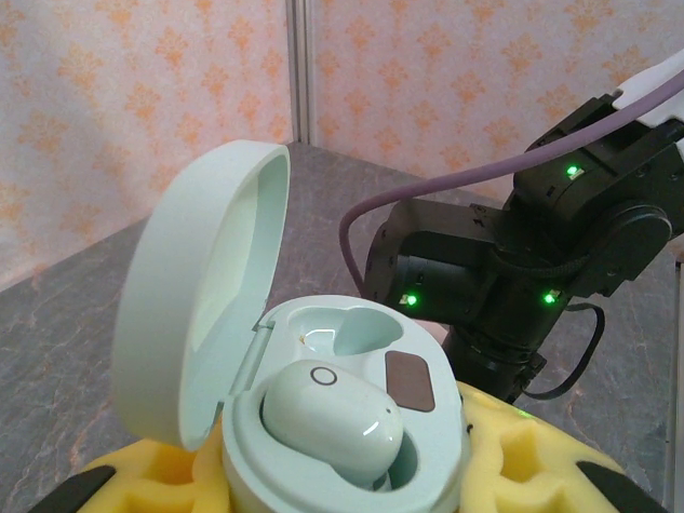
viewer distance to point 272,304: 513 millimeters
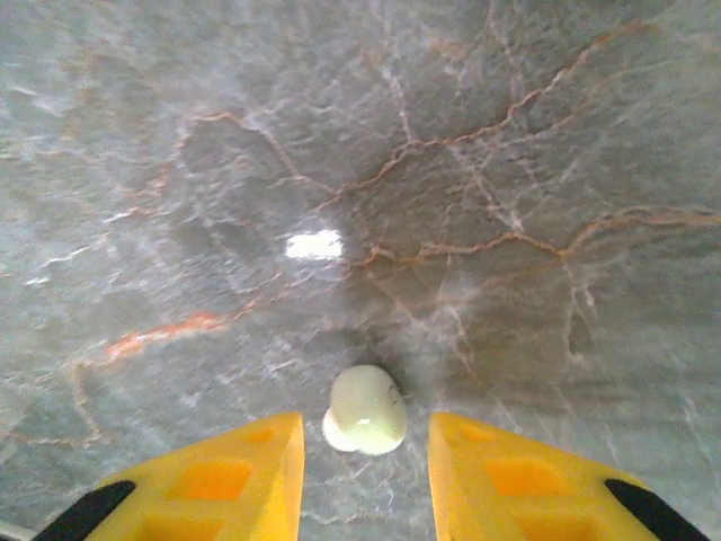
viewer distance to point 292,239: 90 millimeters
